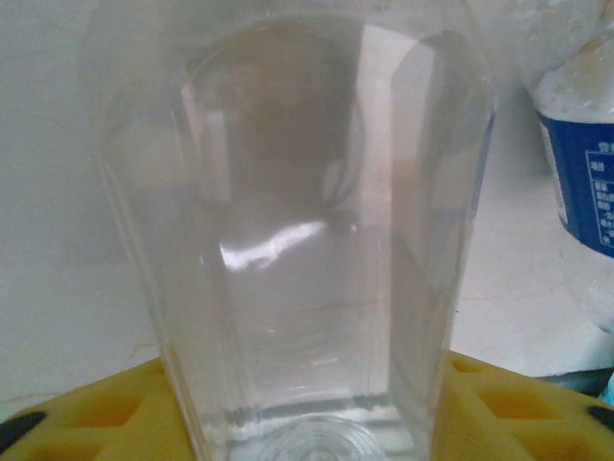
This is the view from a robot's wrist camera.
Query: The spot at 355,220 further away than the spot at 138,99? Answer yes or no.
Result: Yes.
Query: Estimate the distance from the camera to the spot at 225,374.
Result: 146 mm.
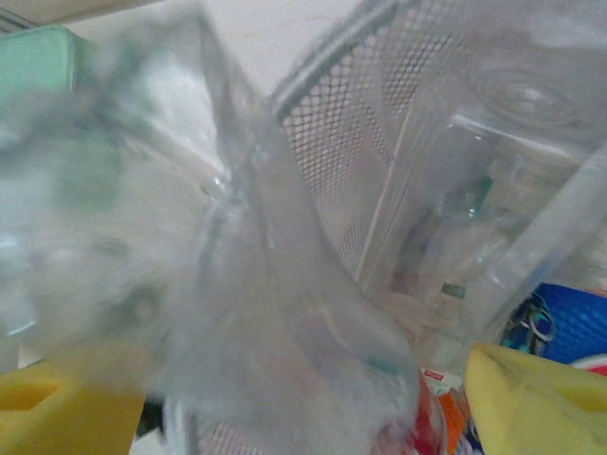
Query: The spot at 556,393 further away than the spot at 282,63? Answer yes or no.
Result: No.
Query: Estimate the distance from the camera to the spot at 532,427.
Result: 68 mm.
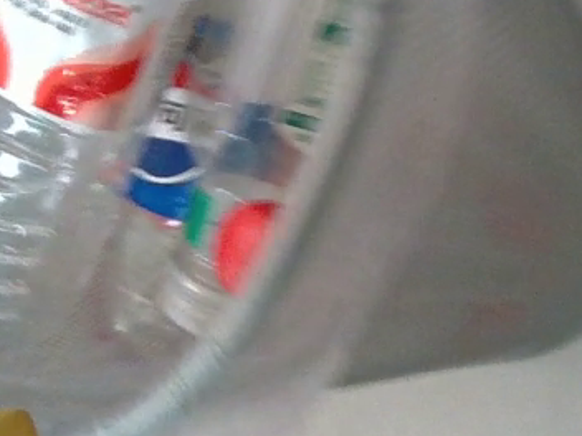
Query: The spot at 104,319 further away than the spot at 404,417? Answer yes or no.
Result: No.
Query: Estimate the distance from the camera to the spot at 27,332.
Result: 238 mm.
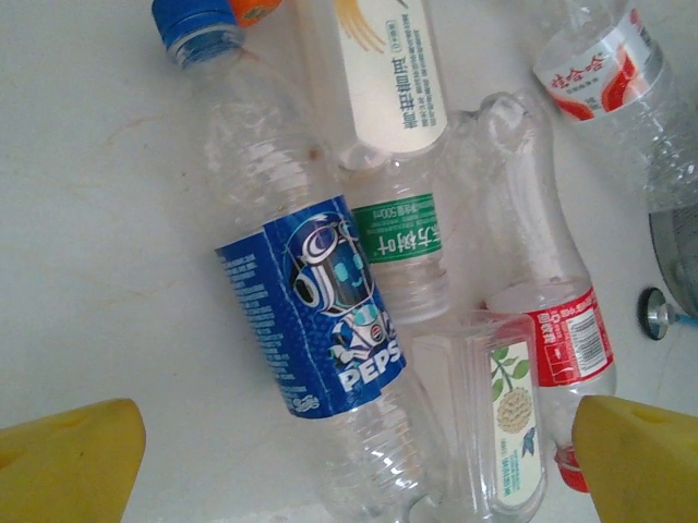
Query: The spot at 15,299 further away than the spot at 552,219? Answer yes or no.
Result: No.
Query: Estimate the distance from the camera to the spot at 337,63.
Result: 175 mm.
